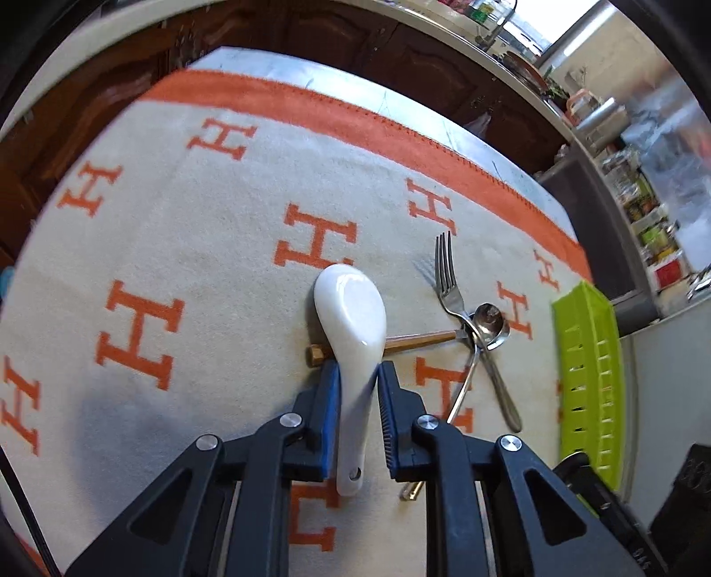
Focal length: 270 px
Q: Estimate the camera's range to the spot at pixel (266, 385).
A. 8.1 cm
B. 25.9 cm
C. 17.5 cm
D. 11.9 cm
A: D
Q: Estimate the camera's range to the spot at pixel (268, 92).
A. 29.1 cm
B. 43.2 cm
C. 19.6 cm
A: C
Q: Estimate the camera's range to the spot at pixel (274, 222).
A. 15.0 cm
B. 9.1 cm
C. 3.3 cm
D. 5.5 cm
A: A
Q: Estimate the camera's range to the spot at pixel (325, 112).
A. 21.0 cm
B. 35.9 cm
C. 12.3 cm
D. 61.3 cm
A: A
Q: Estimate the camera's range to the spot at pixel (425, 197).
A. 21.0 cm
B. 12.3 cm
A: A
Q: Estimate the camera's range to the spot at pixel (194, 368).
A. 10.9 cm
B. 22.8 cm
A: A
